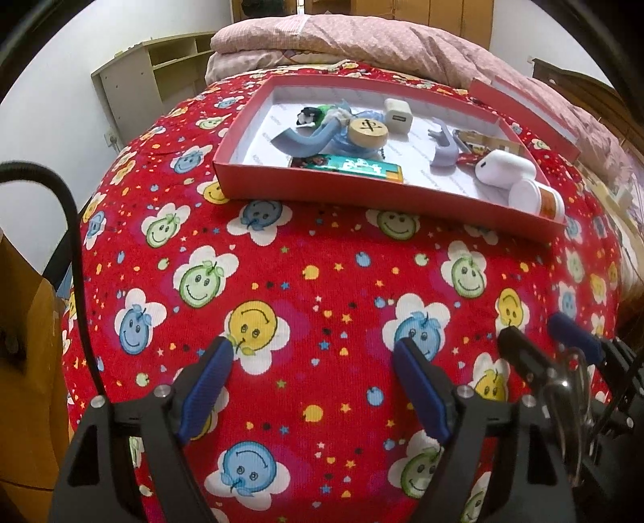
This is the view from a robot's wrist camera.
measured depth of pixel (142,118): 0.889 m
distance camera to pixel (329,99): 0.221 m
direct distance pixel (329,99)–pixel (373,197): 0.169 m
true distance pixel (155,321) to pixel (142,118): 1.423 m
